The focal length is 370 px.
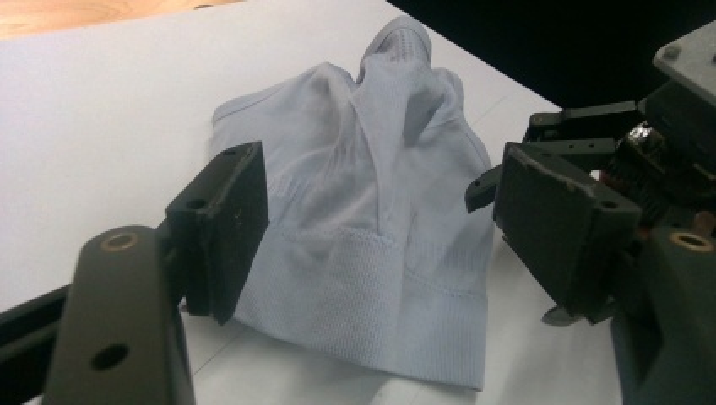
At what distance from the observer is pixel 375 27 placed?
1.597 feet

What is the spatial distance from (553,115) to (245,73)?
26.3cm

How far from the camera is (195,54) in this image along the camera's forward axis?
33.7 cm

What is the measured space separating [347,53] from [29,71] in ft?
0.937

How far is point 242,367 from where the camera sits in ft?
0.603

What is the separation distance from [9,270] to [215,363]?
0.113m

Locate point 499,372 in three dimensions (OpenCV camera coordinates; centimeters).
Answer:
(8.6, 10.4, 22.3)

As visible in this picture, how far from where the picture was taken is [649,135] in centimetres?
19.0

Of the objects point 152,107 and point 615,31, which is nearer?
point 152,107

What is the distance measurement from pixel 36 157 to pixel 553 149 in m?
0.312

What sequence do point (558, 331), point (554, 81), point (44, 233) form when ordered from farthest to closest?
point (554, 81)
point (558, 331)
point (44, 233)

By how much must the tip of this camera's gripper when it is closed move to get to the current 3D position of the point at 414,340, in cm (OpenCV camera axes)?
(2.4, 7.5, 10.6)

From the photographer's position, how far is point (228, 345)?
0.189 metres

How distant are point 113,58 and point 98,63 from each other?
1.3cm

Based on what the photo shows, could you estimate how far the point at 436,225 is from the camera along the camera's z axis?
263 mm

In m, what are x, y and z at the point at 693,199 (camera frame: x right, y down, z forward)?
(0.160, -0.001, 0.174)

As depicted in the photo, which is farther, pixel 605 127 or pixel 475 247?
pixel 475 247

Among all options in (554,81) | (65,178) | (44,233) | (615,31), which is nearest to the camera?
(44,233)

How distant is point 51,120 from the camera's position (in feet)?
0.808

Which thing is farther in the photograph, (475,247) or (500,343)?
(475,247)

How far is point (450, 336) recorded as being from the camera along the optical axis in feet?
0.748

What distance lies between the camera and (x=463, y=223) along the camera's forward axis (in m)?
0.269

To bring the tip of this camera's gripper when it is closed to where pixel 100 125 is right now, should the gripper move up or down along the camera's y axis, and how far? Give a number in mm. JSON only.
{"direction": "up", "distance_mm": 62}

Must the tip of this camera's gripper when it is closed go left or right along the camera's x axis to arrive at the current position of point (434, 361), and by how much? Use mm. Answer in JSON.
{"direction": "right", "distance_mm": 35}

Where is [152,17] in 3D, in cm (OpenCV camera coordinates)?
(-20.1, -18.1, 35.6)

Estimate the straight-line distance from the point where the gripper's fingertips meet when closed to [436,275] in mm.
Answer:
151

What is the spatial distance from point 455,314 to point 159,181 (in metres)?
0.213
